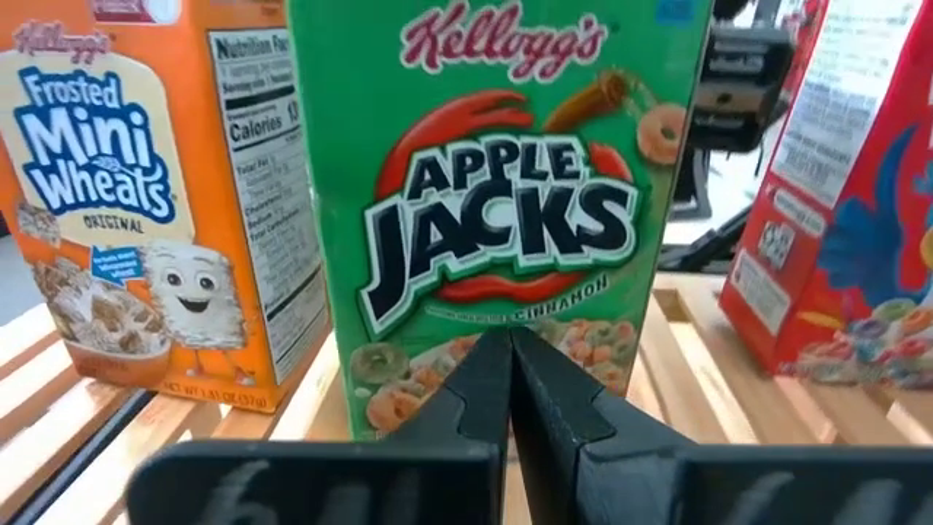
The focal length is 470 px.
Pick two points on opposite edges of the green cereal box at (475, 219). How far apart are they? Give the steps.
True size ~ 6.9 cm
Edges: (318, 219), (664, 219)
Size in the image = 664 - 318 = 346 px
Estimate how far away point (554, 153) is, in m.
0.089
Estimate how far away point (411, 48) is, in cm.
7.9
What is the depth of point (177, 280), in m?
0.125
